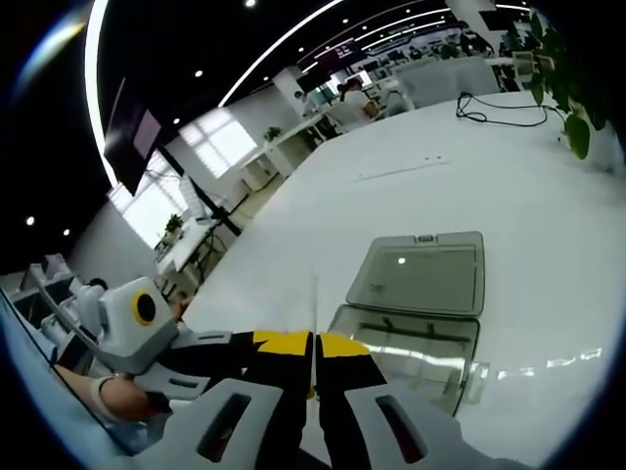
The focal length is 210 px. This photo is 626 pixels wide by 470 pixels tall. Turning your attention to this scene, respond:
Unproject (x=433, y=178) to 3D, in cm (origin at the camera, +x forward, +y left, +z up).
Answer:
(36.3, -24.8, 12.5)

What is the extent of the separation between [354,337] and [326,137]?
408.3 centimetres

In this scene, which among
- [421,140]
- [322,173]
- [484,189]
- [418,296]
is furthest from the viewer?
[322,173]

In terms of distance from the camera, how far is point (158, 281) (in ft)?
9.839

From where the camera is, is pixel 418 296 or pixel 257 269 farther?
pixel 257 269

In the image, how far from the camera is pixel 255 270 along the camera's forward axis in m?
0.515

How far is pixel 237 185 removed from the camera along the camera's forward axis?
4.665 metres

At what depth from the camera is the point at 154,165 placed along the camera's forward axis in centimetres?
342.0

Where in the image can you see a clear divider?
(315,294)

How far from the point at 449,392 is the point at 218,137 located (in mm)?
5529

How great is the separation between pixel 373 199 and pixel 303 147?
3.822 m

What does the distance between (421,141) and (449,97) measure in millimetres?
690

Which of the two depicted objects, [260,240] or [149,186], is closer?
[260,240]

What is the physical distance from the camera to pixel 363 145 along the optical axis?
0.736 m

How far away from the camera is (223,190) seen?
4.457 m

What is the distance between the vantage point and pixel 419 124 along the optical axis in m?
0.602

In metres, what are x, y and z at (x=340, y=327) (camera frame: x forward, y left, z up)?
(0.228, -0.032, -0.104)

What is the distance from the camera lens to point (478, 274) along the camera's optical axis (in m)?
0.167
